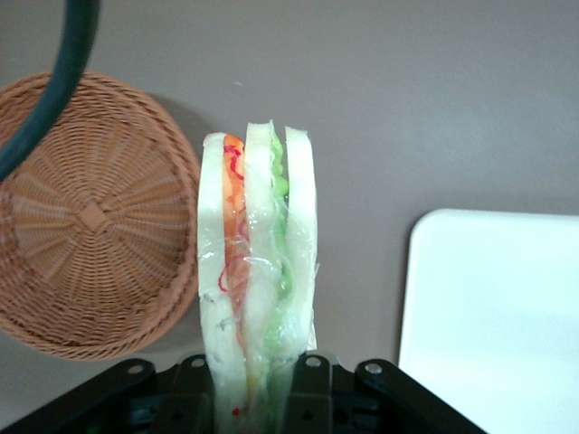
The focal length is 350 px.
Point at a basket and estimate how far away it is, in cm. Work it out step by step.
Pixel: (99, 207)
Edge pixels: (95, 359), (102, 75)
Size in the image = sqrt((102 - 95)**2 + (359 - 75)**2) = 284 px
Real size ~ 28.3 cm
Distance from the camera = focal length * real size / size in the image = 350 * 28.3 / 284 = 34.9 cm
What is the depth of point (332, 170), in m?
0.367
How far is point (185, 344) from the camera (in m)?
0.404
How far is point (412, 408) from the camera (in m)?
0.093
